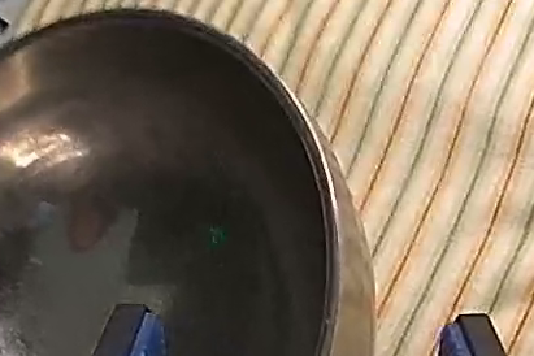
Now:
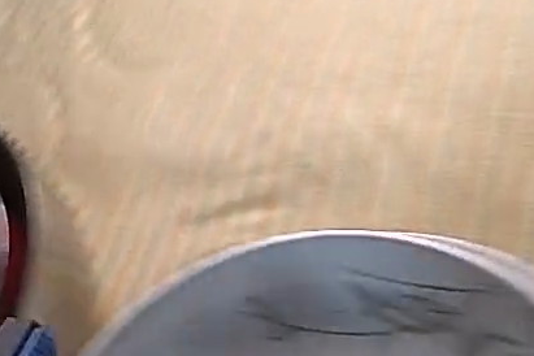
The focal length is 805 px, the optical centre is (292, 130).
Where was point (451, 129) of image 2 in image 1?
out of view
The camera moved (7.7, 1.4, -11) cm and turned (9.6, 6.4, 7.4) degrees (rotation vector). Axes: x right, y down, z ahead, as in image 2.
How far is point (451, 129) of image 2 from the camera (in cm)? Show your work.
In image 1: out of view, so can't triangulate
Depth by eye ≈ 28.2 cm
